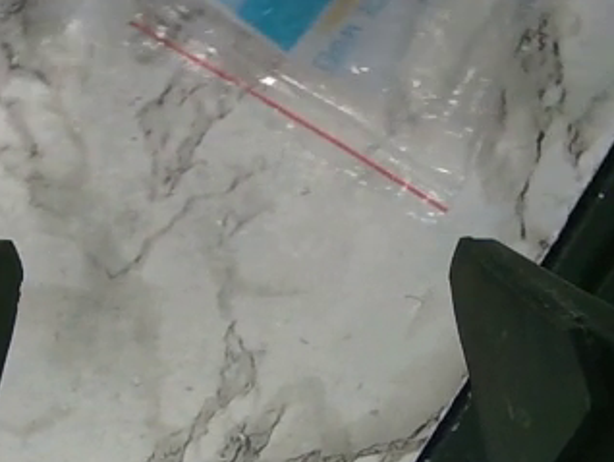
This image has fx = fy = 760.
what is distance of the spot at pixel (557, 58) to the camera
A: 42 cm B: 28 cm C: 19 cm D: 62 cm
C
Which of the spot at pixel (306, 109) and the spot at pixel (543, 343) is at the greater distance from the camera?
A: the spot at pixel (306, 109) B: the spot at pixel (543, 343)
A
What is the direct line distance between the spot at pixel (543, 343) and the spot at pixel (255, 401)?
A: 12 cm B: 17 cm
B
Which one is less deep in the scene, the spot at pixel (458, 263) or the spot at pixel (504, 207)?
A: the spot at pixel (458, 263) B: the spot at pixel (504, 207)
A
